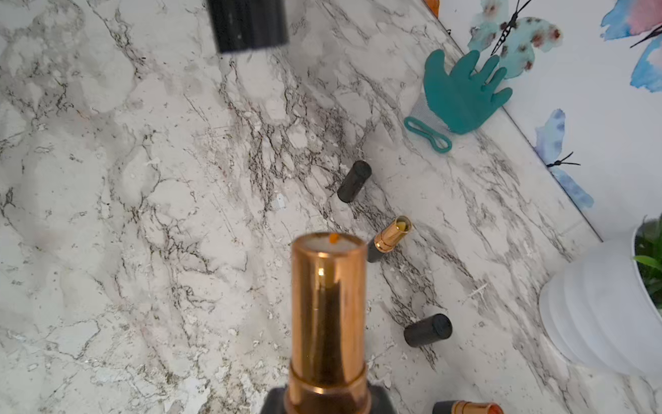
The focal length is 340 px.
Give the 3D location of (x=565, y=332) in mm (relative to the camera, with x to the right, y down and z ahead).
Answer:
(234, 118, 345)

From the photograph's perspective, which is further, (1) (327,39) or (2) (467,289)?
(1) (327,39)

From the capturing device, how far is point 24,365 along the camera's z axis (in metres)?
0.21

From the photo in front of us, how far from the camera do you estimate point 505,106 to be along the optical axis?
1.873ft

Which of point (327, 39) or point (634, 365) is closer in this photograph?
point (634, 365)

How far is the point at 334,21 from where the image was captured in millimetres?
494

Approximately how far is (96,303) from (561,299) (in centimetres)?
42.1

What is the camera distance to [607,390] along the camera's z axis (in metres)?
0.37

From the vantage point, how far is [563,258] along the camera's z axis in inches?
17.02

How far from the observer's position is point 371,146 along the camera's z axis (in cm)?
40.9

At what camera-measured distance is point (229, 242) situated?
29.9 cm

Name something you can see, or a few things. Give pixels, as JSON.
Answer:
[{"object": "gold lipstick", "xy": [328, 307]}]

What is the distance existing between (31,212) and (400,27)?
522mm

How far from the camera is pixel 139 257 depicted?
268 mm

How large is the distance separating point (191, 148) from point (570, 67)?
0.51m

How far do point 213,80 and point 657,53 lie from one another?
515 mm

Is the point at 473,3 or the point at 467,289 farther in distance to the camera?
the point at 473,3

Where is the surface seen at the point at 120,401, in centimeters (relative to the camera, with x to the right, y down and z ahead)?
(-14.5, 12.5, 22.3)
